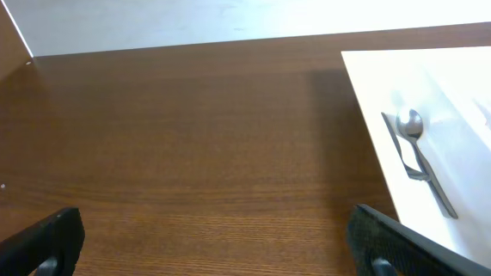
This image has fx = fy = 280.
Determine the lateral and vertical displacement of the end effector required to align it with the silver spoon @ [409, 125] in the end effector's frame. 22.5 centimetres to the right, then 7.4 centimetres down
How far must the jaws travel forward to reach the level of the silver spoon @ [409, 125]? 21.7 centimetres
